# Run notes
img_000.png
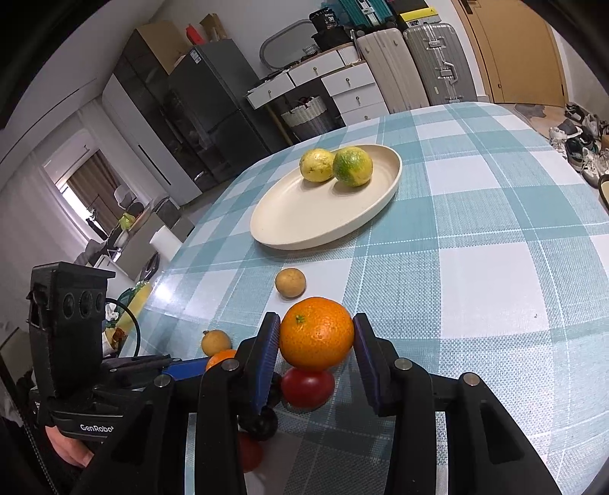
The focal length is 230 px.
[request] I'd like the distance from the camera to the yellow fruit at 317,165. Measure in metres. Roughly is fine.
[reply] 0.29 meters.
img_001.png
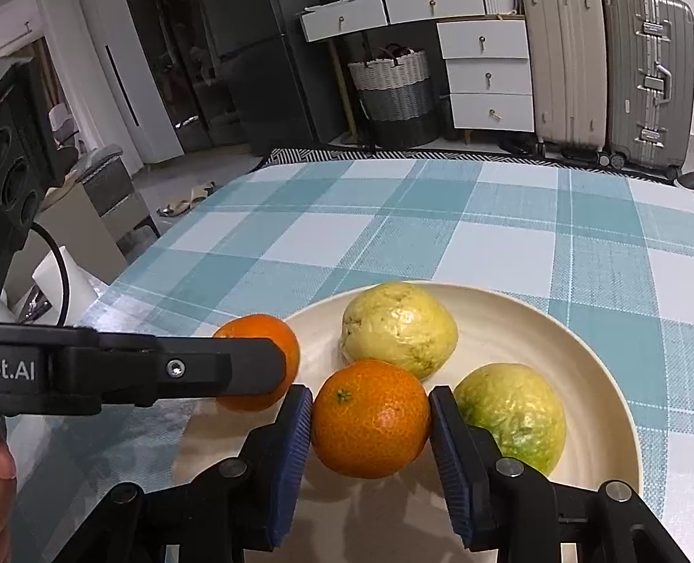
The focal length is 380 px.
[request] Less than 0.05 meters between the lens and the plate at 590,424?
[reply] No.
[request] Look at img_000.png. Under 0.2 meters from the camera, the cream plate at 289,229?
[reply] No.
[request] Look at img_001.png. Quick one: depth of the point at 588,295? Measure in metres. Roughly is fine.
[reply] 0.19 meters.
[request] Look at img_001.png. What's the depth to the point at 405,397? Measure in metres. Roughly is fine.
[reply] 0.11 meters.
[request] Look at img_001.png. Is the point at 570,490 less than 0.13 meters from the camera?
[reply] Yes.
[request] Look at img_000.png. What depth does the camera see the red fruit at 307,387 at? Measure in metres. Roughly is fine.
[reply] 0.12 meters.
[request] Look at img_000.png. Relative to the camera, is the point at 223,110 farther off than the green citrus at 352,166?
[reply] Yes.
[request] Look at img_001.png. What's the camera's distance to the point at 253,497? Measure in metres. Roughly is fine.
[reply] 0.07 meters.
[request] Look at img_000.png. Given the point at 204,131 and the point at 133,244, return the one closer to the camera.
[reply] The point at 133,244.
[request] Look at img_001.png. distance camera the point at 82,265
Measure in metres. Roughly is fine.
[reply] 0.96 meters.
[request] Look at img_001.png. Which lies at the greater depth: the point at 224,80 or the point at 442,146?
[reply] The point at 224,80.
